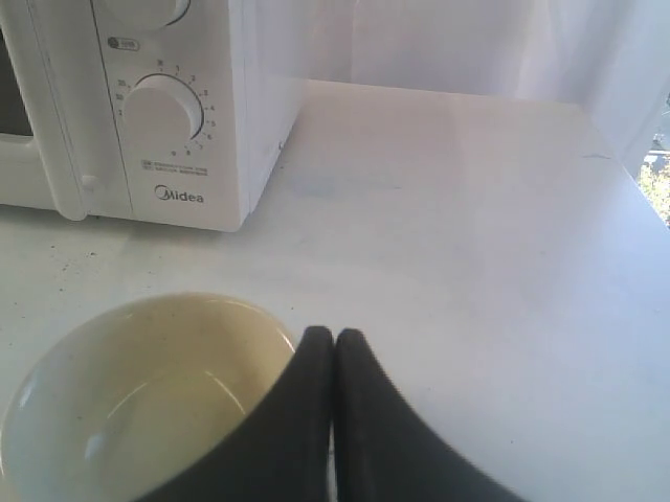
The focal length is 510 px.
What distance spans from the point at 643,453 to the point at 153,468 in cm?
25.6

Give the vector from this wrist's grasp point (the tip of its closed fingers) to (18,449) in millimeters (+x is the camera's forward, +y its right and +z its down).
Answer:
(89, -126, 57)

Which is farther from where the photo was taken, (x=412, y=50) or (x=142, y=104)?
(x=412, y=50)

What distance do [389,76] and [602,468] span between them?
621mm

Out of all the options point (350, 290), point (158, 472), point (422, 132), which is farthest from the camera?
point (422, 132)

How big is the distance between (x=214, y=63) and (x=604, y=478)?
1.039 ft

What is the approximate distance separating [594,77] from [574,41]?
6.3 cm

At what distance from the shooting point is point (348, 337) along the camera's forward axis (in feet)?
0.367

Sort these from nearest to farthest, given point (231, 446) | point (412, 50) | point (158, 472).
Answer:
1. point (231, 446)
2. point (158, 472)
3. point (412, 50)

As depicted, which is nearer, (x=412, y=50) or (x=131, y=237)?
(x=131, y=237)

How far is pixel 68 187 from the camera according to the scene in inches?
13.81

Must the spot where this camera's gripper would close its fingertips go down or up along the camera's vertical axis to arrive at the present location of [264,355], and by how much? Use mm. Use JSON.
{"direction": "down", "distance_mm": 34}

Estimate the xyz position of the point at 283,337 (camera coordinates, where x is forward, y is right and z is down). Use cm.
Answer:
(26.5, -2.6, 5.5)

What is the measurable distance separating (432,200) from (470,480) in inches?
16.85

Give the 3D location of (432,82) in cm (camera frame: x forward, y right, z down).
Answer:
(77.5, 14.8, -22.1)

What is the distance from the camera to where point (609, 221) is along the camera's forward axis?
0.468 m

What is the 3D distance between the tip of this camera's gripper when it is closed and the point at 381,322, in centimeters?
23.5

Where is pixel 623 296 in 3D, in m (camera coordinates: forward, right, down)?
(0.386, 0.215, 0.050)

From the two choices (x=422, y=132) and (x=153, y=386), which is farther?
(x=422, y=132)

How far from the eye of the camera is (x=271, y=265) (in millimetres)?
393

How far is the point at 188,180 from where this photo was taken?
14.52 inches

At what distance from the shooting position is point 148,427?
265 mm

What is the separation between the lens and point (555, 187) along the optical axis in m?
0.511

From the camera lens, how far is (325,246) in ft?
1.363

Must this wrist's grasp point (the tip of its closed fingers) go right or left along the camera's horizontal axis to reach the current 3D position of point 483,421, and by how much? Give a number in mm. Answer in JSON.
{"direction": "right", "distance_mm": 85}

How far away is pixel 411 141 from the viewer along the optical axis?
0.581m
